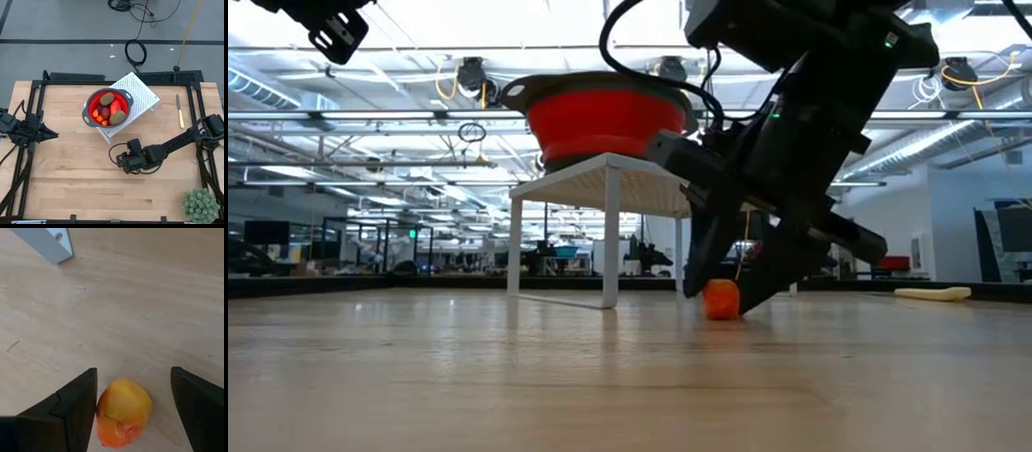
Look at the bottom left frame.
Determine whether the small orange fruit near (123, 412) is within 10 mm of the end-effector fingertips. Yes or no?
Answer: No
